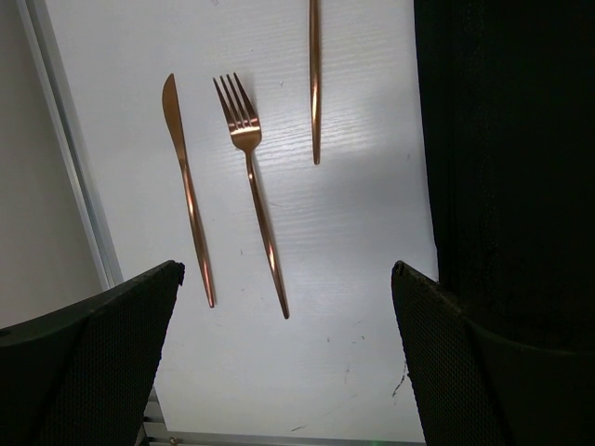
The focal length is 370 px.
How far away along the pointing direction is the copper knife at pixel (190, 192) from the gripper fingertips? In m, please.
Around 0.148 m.

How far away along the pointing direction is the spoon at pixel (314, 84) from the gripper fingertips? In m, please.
Around 0.181 m.

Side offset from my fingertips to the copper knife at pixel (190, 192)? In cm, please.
Left: 9.1 cm.

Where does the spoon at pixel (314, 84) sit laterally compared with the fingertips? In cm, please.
Right: 1.8 cm.

